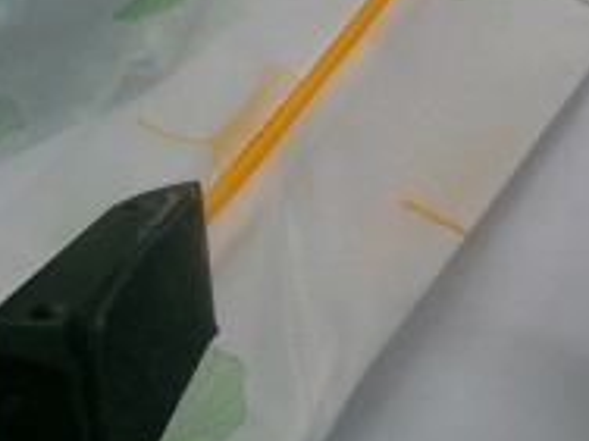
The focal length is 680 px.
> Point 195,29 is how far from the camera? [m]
0.261 m
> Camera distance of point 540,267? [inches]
5.6 in
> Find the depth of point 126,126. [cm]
24.9 cm
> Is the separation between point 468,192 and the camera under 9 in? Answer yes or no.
yes
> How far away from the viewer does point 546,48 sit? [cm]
17.8 cm
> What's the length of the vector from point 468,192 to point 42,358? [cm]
11.6 cm
